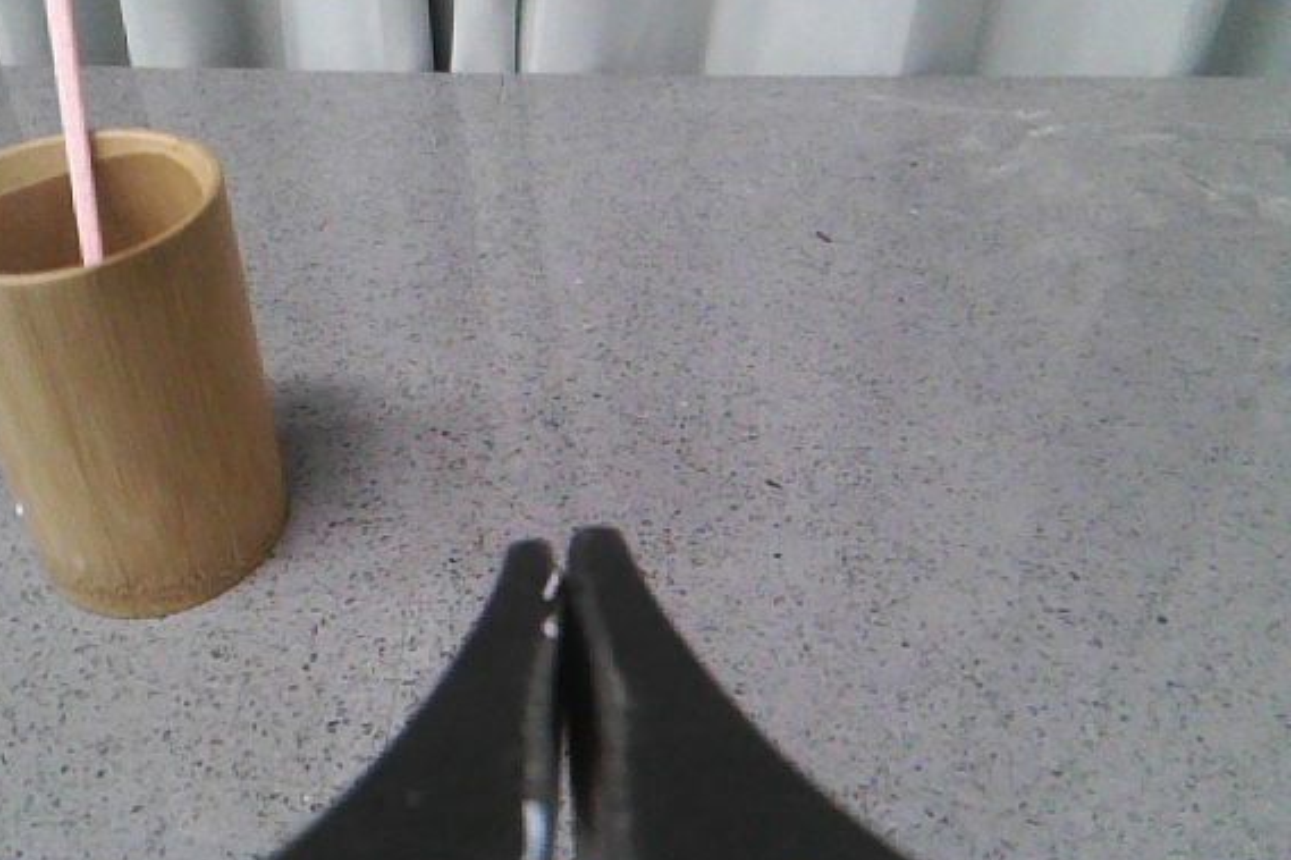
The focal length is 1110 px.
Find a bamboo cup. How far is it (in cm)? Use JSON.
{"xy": [114, 373], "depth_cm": 29.3}
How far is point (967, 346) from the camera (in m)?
0.462
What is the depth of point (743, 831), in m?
0.064
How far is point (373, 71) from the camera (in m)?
0.688
